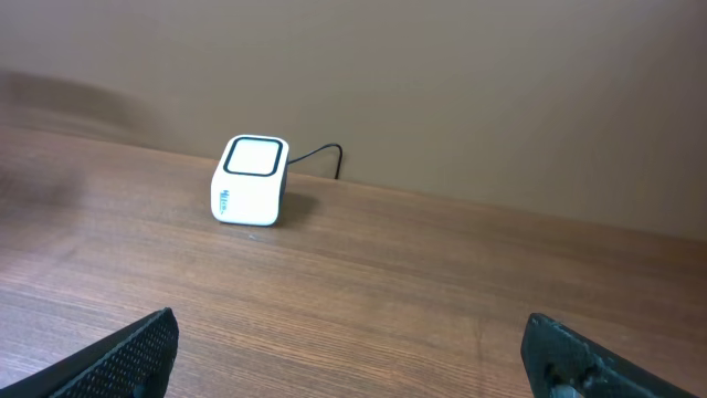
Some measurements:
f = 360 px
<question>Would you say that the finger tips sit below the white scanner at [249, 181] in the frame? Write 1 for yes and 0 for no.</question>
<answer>1</answer>
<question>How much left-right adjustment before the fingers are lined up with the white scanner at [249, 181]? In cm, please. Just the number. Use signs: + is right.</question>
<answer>-13.3</answer>
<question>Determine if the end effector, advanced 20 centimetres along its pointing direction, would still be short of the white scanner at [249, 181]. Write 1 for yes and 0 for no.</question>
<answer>1</answer>
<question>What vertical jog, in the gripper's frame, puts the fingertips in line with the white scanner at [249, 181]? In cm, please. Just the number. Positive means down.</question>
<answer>10.3</answer>
